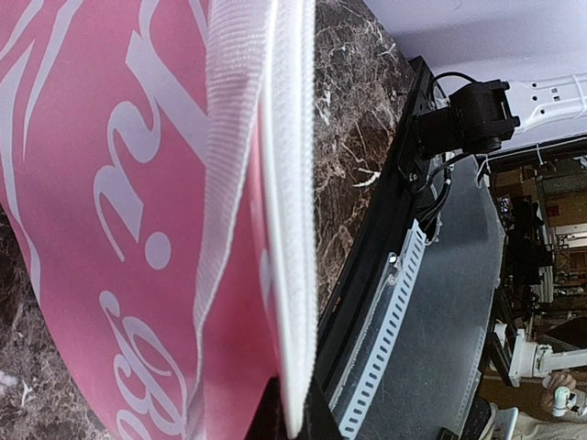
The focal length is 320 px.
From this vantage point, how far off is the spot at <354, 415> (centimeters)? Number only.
28.7
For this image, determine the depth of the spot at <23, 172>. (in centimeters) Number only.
10.5
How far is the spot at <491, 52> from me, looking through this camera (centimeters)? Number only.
43.6
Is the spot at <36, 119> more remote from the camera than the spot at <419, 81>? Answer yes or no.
No
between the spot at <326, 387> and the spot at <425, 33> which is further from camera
spot at <425, 33>
